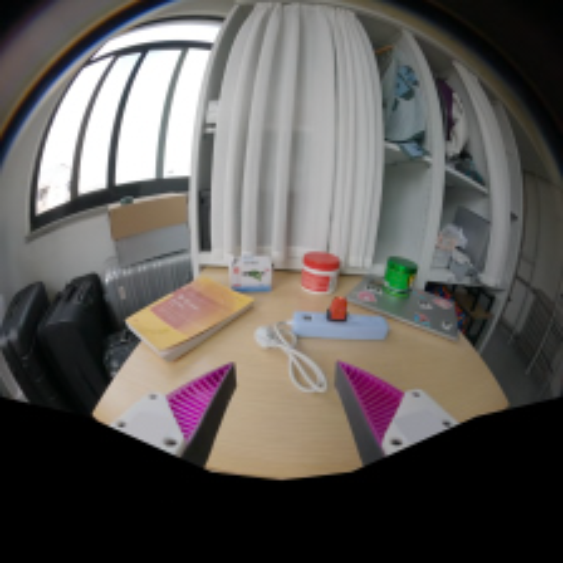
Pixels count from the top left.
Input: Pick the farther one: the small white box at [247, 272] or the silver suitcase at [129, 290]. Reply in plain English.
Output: My answer is the silver suitcase.
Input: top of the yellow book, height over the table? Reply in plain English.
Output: Its top is 2.9 centimeters up.
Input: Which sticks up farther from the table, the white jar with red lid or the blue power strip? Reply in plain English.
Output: It's the white jar with red lid.
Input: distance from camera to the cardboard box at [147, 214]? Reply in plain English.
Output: Looks like 68.5 centimeters.
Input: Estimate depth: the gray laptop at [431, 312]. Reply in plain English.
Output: Close to 45.8 centimeters.
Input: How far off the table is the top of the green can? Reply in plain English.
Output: Its top is 10.0 centimeters up.
